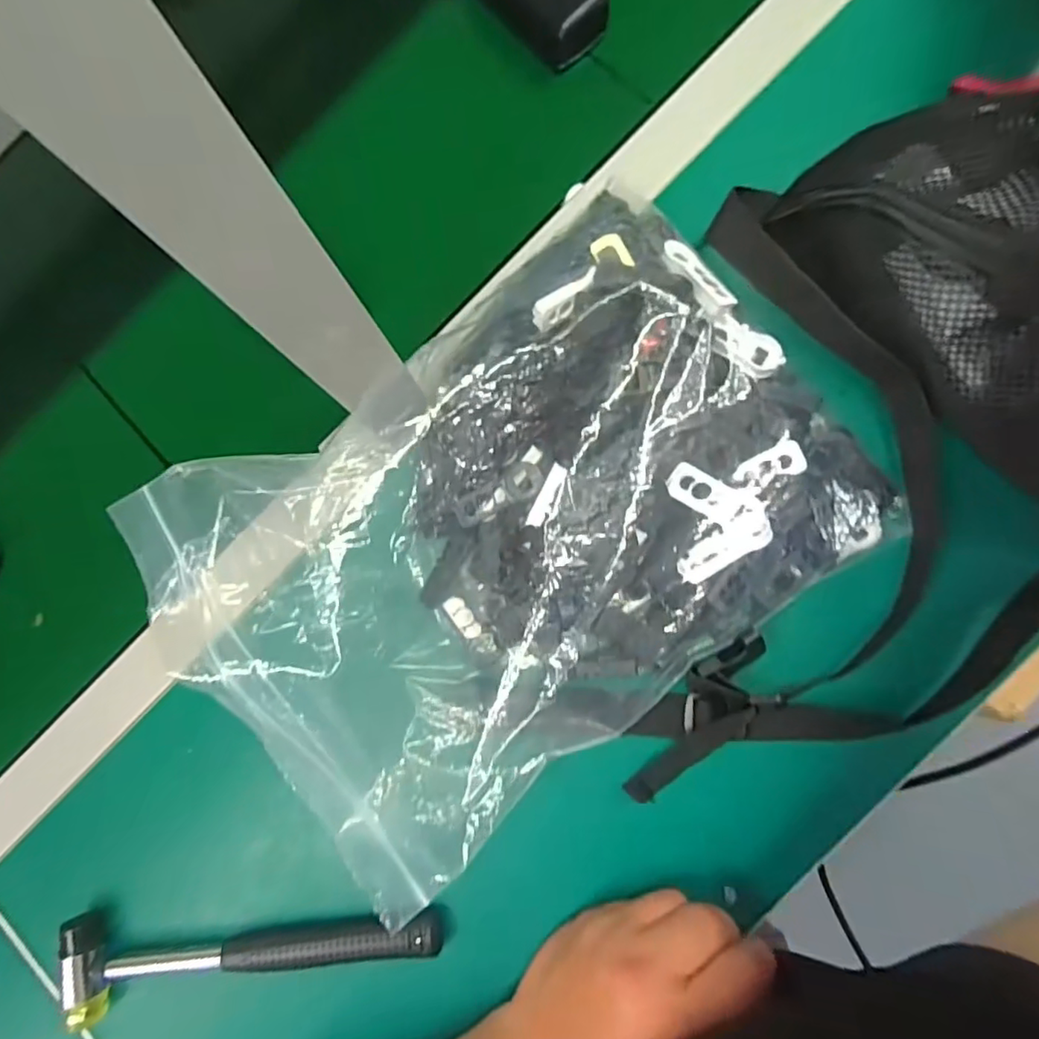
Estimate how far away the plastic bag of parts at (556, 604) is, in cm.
32.9
